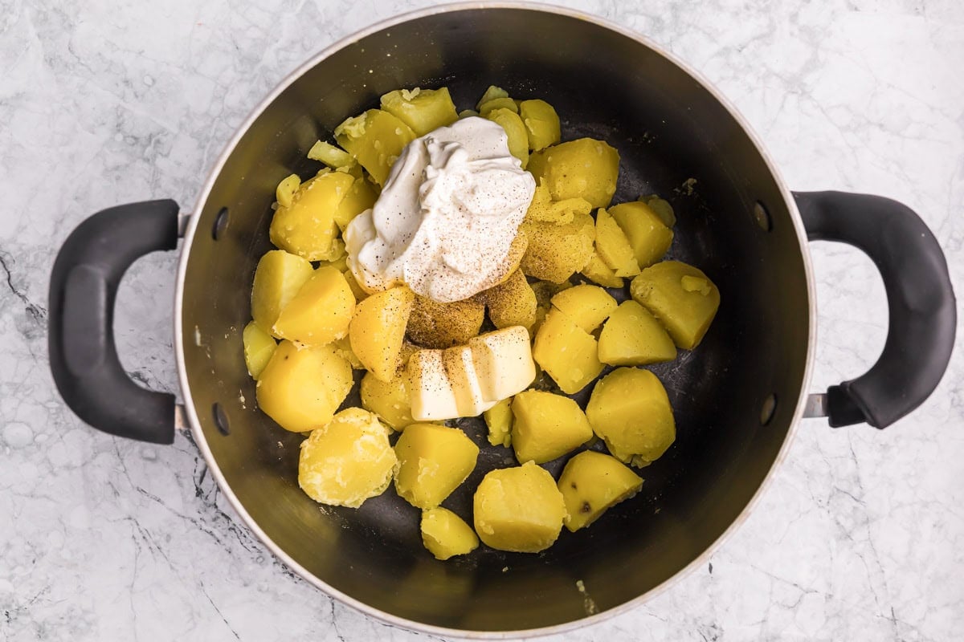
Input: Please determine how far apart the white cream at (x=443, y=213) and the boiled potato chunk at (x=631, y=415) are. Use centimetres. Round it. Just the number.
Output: 13
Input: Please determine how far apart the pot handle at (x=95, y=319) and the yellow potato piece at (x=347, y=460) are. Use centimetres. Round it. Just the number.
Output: 13
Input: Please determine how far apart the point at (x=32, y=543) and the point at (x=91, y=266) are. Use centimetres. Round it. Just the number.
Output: 17
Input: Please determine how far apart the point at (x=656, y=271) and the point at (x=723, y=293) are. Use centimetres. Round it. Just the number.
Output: 4
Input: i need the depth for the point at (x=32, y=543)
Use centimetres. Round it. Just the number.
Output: 51
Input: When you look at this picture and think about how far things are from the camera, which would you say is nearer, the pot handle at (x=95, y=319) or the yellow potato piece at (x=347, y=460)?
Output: pot handle
